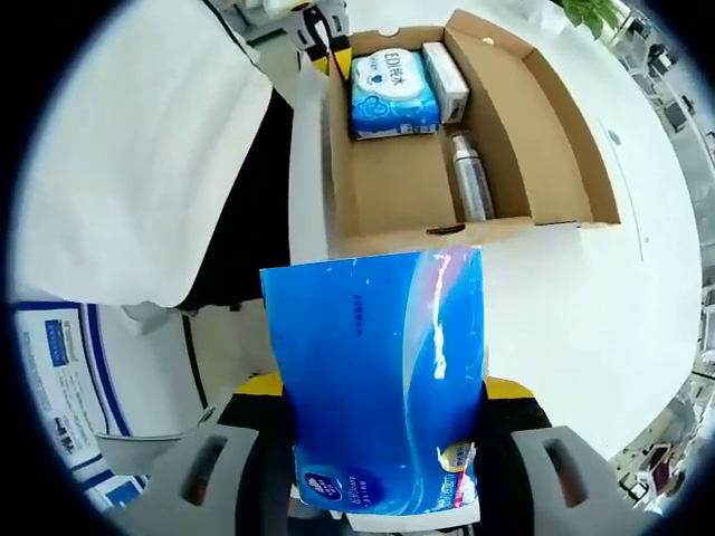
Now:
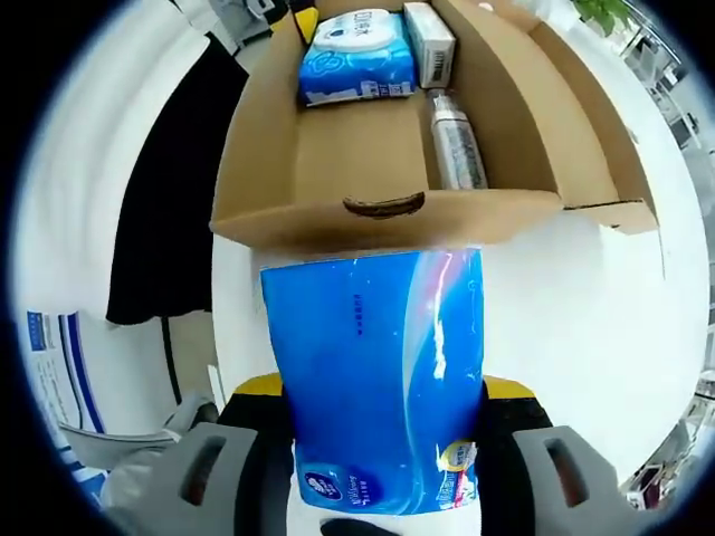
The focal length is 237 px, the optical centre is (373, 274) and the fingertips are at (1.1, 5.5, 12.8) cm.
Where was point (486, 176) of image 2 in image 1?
[492, 202]
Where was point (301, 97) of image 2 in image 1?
[352, 132]
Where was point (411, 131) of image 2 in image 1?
[439, 164]
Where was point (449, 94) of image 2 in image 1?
[464, 134]
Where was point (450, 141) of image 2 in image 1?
[467, 175]
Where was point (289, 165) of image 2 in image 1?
[351, 192]
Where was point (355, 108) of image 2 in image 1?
[395, 143]
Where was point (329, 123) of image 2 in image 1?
[375, 155]
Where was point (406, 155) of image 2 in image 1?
[436, 184]
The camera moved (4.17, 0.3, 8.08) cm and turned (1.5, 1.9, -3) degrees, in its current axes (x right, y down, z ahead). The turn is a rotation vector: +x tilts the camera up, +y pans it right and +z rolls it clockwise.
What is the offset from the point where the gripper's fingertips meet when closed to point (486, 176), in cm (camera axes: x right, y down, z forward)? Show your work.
Match in image 1: (492, 202)
Lens distortion: large, but it mostly cancels out here
Without the rotation = (492, 202) rotated by (-1.5, -1.9, 3) degrees = (485, 216)
Disparity in y = 216 − 176 = 40 px
Pixels from centre = 216 − 274 = -58 px
Depth = (focal length × move down − pixels from centre × move ahead) ÷ disparity = (237 × 0.3 − (-58) × 8.08) ÷ 40 = (71.1 − (-468.64)) ÷ 40 = 539.74 ÷ 40 = 13.5 cm
Right of the camera ≈ 7.5 cm
Down from the camera ≈ -6.4 cm
Offset = (right, down, depth) − fingertips = (7.5, -6.4, 13.5) − (1.1, 5.5, 12.8) = (6.4, -11.9, 0.7) cm
If I closed now, would that point be between the fingertips? no
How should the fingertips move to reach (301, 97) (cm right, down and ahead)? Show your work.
Match in image 1: (352, 132)
Lens distortion: too large to triangulate
Depth by eye ≈ 16.4 cm
Right of the camera ≈ -6.6 cm
Down from the camera ≈ -16.1 cm
Offset = (right, down, depth) − fingertips = (-6.6, -16.1, 16.4) − (1.1, 5.5, 12.8) = (-7.7, -21.6, 3.6) cm
If I closed now, would that point be between the fingertips? no
